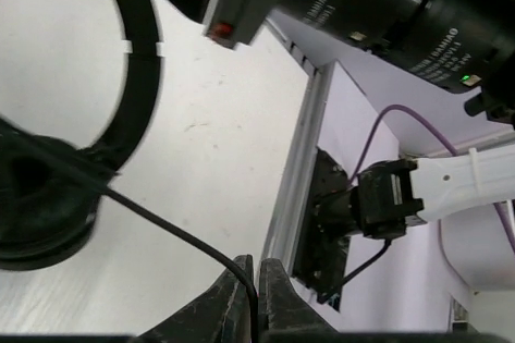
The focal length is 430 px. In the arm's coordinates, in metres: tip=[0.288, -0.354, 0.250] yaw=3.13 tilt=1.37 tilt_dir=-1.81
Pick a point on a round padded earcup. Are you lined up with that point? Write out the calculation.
Round padded earcup: pixel (9, 187)
Spot straight below the gripper: (24, 325)
Error right in the image ≈ -0.064 m
Error up in the image ≈ 0.032 m
Image right, in the arm's axes = (cos(yaw), sin(yaw)) = (cos(3.13), sin(3.13)) = (-1.000, 0.012)
Image up, in the arm's axes = (-sin(yaw), cos(yaw)) = (-0.012, -1.000)
Move = error right × image right + error up × image up = -0.064 × (-1.000, 0.012) + 0.032 × (-0.012, -1.000) = (0.064, -0.033) m
New position = tip + move = (0.288, -0.354) + (0.064, -0.033) = (0.352, -0.387) m
Length of the move = √(0.064² + (-0.033)²) = 0.072 m
Lined up (within 0.02 m)? 0.072 ≥ 0.02, so no
